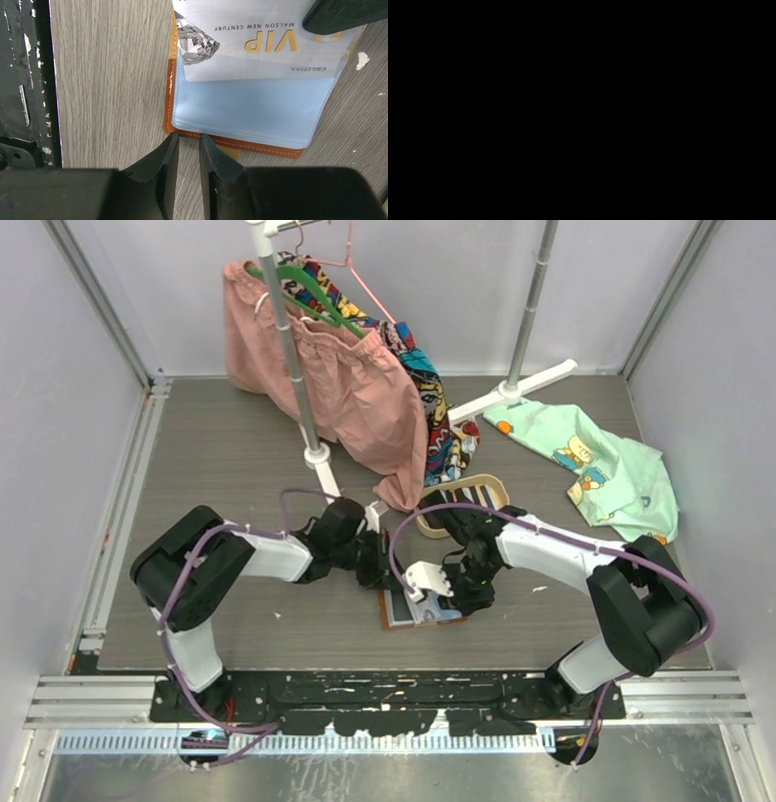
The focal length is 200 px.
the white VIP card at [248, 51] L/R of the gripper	Right.
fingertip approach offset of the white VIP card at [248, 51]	1.5 centimeters.
